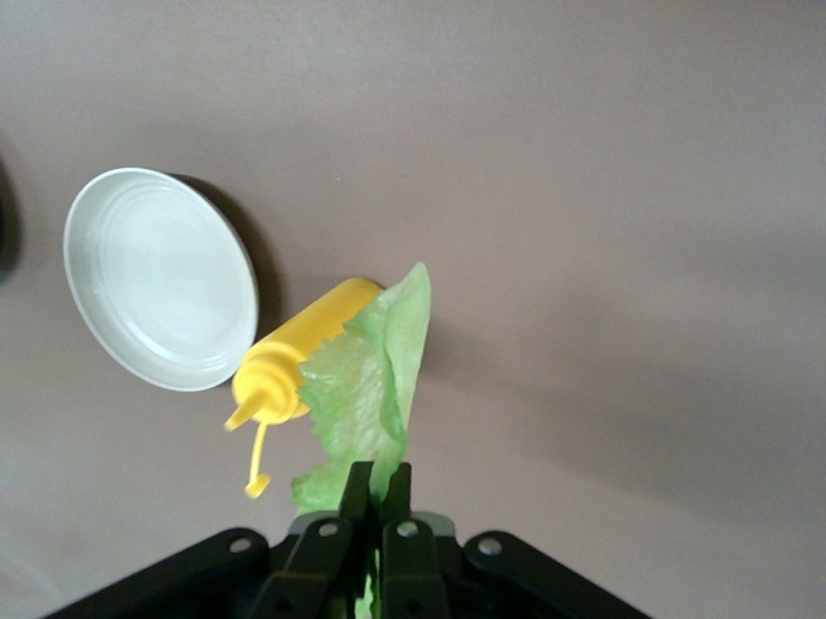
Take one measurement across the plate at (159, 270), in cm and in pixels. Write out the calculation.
Actual size ≈ 19.6 cm
Opposite edges: (107, 171), (214, 384)
Size in pixels = sqrt((214 - 107)^2 + (384 - 171)^2) = 238 px
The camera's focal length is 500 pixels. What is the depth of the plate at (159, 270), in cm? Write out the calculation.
Depth = focal length * actual size / size in pixels = 500 * 19.6 / 238 = 41.2 cm
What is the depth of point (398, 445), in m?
0.15
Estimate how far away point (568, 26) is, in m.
0.29
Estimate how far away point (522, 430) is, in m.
0.39
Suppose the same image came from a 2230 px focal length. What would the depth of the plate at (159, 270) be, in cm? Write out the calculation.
Depth = focal length * actual size / size in pixels = 2230 * 19.6 / 238 = 183.6 cm
